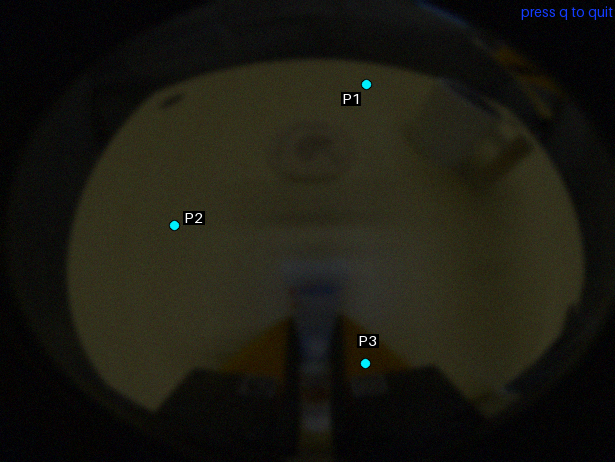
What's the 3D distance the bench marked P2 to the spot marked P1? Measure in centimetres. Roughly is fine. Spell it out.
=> thirty-seven centimetres
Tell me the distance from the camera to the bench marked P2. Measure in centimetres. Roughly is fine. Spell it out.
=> seventeen centimetres
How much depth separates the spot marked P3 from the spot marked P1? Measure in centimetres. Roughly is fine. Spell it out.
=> seventeen centimetres
